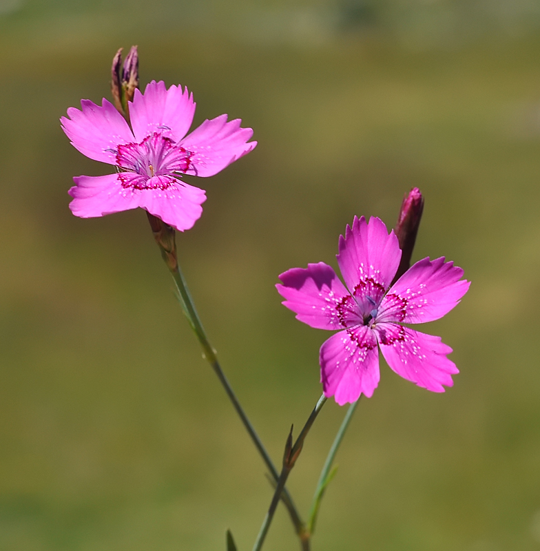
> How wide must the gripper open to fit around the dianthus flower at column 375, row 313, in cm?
1.6 cm
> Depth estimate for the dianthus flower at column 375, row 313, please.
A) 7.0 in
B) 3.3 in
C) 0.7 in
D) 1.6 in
B) 3.3 in
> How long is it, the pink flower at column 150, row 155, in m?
0.018 m
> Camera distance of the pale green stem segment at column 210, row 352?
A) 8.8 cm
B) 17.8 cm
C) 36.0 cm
A) 8.8 cm
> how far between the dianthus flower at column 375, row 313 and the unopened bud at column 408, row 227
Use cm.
0.9 cm
